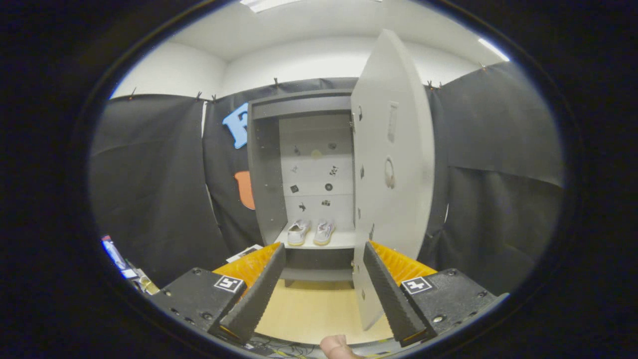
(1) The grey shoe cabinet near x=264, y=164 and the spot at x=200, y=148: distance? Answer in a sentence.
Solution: The Euclidean distance from the grey shoe cabinet near x=264, y=164 to the spot at x=200, y=148 measures 76.3 cm.
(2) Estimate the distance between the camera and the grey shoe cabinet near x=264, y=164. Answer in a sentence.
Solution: The grey shoe cabinet near x=264, y=164 appears at a camera distance of 60.7 cm.
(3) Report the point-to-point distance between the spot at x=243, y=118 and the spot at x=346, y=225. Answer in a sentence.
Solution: The spot at x=346, y=225 lies at a distance from the spot at x=243, y=118 of about 105.6 cm.
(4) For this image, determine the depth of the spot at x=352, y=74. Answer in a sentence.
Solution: The spot at x=352, y=74 lies at roughly 90.2 cm from the camera.
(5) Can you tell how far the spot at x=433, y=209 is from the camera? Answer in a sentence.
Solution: From where the picture was taken, the spot at x=433, y=209 is about 85.5 cm away.
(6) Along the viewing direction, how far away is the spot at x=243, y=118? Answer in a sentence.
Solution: Measured from the camera, the spot at x=243, y=118 is 97.0 cm away.
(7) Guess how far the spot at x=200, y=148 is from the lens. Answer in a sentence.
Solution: Measured from the camera, the spot at x=200, y=148 is 90.0 cm away.
